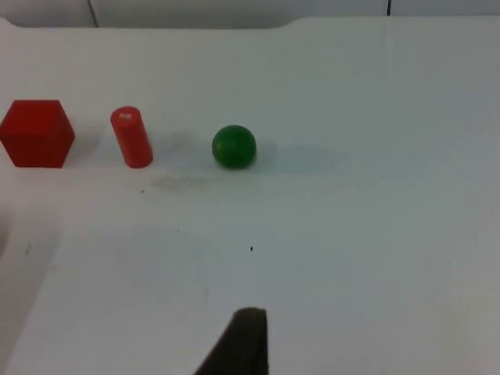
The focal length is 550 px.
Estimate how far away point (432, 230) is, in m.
0.514
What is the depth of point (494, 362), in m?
0.430
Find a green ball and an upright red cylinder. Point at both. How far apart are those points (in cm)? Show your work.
Green ball: pixel (233, 146), depth ≈ 54.5 cm
Upright red cylinder: pixel (133, 137), depth ≈ 54.1 cm
Difference across the image ≈ 9.7 cm
Depth difference = 54.5 - 54.1 = 0.4 cm
Total distance = √(difference across the image² + depth difference²) = √(9.7² + 0.4²) = 9.7 cm
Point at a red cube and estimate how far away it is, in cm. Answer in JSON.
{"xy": [35, 132], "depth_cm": 54.0}
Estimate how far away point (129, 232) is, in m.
0.521
